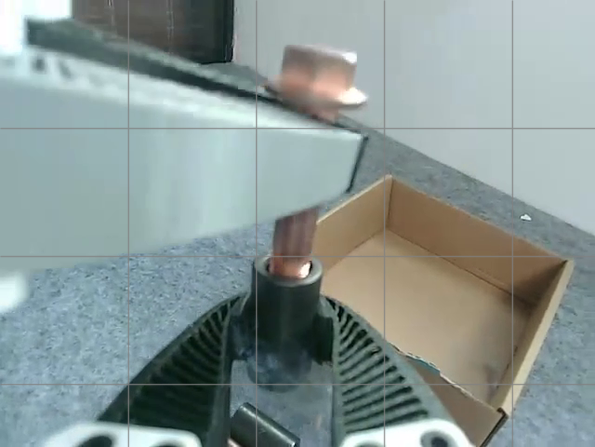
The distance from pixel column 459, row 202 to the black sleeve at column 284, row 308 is 377 millimetres.
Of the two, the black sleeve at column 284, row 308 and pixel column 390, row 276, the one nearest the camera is the black sleeve at column 284, row 308.
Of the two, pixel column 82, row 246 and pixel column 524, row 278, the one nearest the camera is pixel column 82, row 246.
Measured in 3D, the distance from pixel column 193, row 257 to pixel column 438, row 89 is 338 millimetres.
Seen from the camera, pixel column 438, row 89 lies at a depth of 484 millimetres.
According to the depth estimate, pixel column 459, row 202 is 442 millimetres from the camera.
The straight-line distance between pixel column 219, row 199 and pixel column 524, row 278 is 312 millimetres.
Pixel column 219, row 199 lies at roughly 64 millimetres from the camera.
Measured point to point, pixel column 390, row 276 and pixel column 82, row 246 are 301 millimetres apart.
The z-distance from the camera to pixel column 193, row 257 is 329 millimetres.
